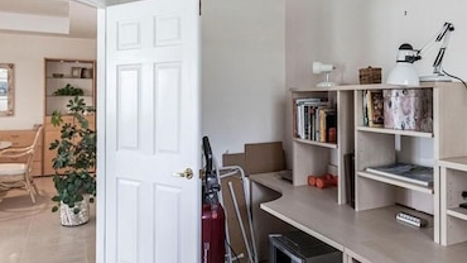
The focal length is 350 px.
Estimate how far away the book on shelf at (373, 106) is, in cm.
201.0
